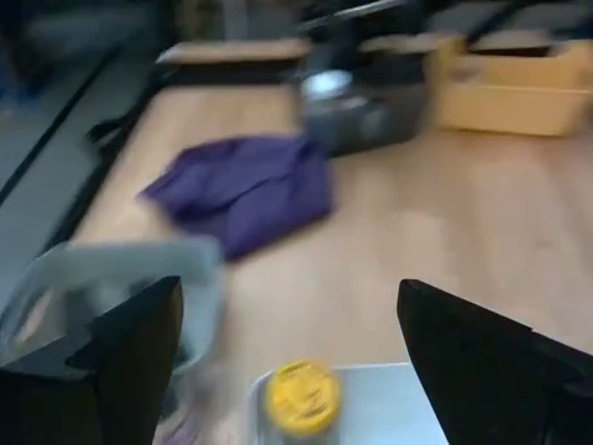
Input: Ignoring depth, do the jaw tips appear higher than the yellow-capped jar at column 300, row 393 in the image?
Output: yes
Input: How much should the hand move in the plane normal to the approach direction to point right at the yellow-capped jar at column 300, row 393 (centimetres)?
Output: 2.7 cm to the right, 14.1 cm down
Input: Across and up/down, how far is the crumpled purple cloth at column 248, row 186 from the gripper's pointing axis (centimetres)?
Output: 0.6 cm to the left, 7.9 cm down
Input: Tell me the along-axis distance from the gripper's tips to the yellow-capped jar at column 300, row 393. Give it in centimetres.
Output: roughly 11.7 cm
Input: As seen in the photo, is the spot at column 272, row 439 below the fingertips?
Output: yes
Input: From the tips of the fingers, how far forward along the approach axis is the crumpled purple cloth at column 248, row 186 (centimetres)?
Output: roughly 43.7 cm
